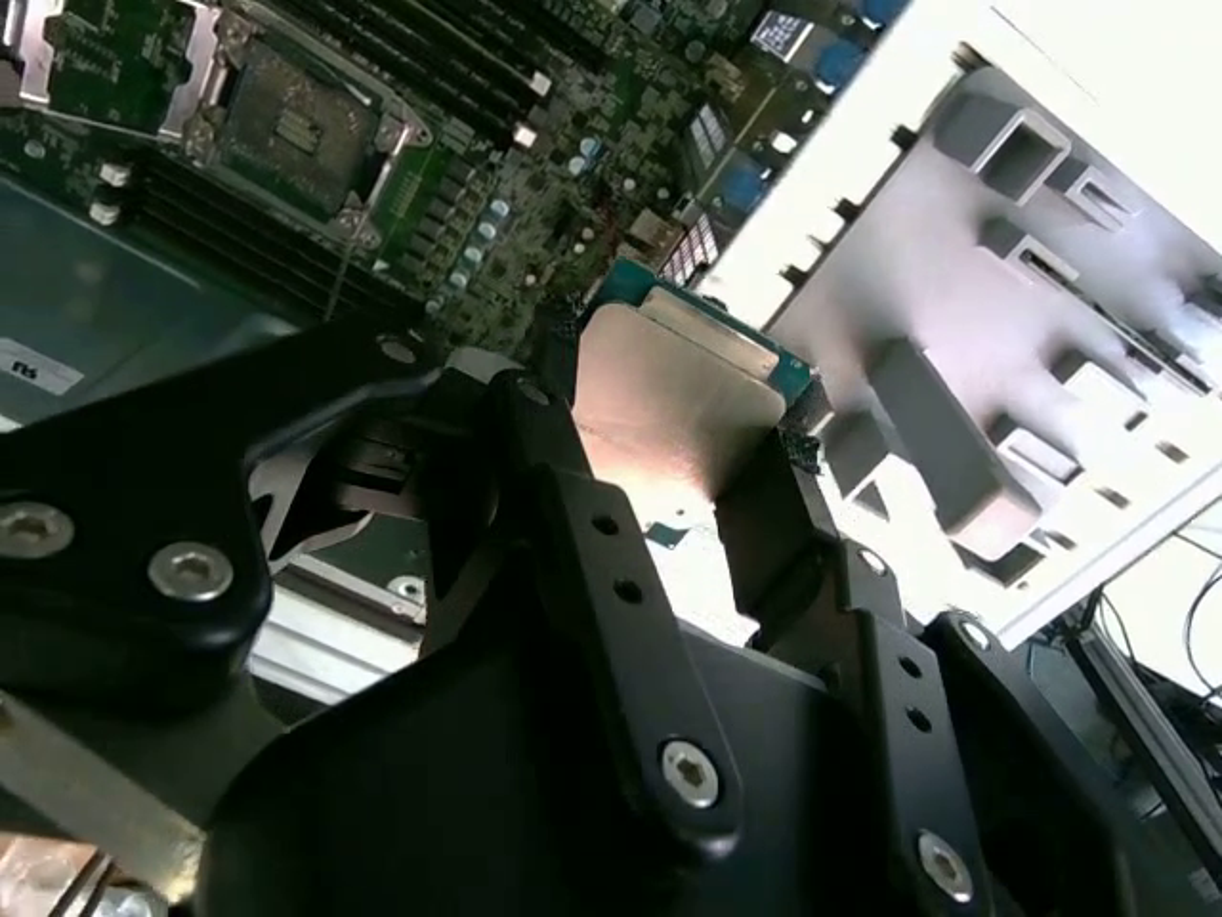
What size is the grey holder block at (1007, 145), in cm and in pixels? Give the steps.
Physical span ~ 5.1 cm
Opposite edges: (956, 107), (1049, 176)
Span in pixels = sqrt((1049 - 956)**2 + (176 - 107)**2) = 116 px
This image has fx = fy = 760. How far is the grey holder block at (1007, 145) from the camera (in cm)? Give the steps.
Depth = focal length * physical span / span in pixels = 760 * 5.1 / 116 = 33.4 cm
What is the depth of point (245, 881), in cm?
5.0
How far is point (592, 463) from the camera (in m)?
0.15
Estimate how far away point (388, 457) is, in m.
0.10
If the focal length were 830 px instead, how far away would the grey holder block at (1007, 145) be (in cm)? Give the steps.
Depth = focal length * physical span / span in pixels = 830 * 5.1 / 116 = 36.5 cm
